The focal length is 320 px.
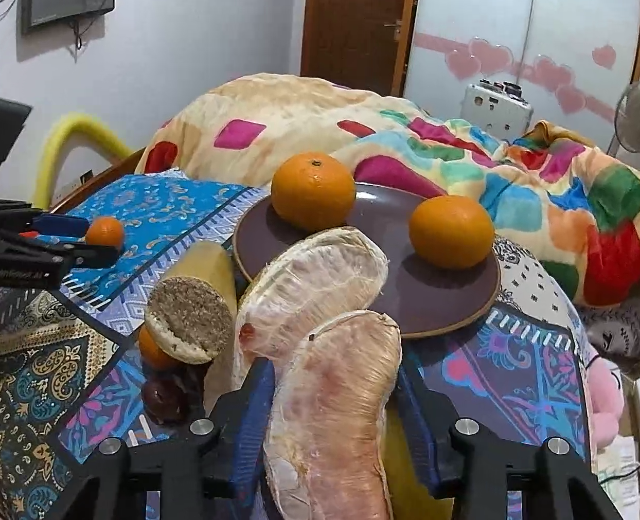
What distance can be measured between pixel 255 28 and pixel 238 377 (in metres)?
2.433

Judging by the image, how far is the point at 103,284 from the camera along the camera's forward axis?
0.201 metres

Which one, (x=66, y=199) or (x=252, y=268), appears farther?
(x=66, y=199)

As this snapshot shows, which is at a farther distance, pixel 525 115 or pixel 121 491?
pixel 525 115

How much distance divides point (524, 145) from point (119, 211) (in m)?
1.148

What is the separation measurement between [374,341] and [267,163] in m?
0.465

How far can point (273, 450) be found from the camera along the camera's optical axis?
0.296ft

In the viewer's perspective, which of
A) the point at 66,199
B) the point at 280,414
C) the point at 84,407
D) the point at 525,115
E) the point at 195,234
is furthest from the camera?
the point at 525,115

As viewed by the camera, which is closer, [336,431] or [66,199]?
[336,431]

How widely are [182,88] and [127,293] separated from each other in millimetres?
1691

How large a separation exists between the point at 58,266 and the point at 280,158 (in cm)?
42.4

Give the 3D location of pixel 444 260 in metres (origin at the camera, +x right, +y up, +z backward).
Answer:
(0.086, 0.001, -0.210)

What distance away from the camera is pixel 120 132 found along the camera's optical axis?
1.162 m

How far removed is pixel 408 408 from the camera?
87 mm

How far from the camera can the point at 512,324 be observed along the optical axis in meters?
0.187

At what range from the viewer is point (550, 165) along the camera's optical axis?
64.9cm

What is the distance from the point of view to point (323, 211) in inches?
9.12

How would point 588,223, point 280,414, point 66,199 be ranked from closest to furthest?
1. point 280,414
2. point 588,223
3. point 66,199

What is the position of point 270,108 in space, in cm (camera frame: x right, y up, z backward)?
(-11.1, 33.7, -64.5)

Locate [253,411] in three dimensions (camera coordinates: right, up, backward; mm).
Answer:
(-20, -44, -85)

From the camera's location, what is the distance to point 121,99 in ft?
3.587

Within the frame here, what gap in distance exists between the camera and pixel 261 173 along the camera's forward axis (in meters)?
0.508

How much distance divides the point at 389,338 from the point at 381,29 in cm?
271.1
